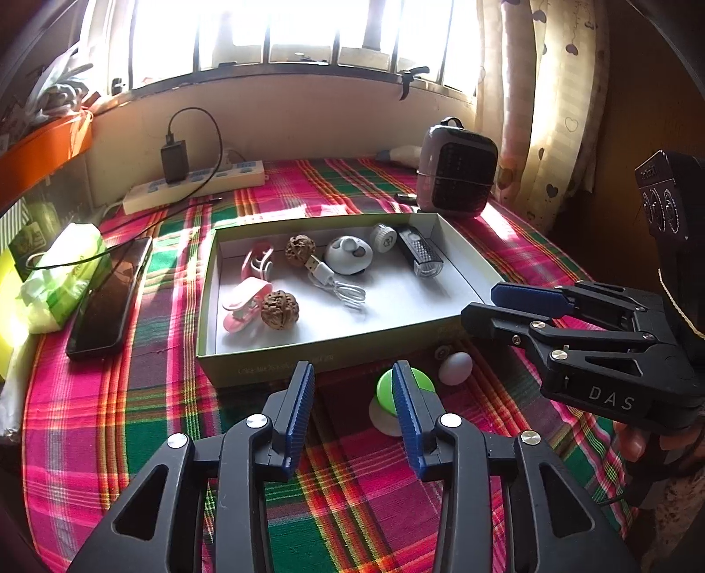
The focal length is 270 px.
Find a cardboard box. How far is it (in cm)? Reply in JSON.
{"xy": [410, 313], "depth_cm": 22.1}
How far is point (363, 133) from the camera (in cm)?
51.8
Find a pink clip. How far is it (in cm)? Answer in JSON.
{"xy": [248, 295], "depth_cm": 18.2}
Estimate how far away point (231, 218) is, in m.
0.31
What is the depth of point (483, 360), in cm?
19.3
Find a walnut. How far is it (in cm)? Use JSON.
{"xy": [280, 307], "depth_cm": 18.0}
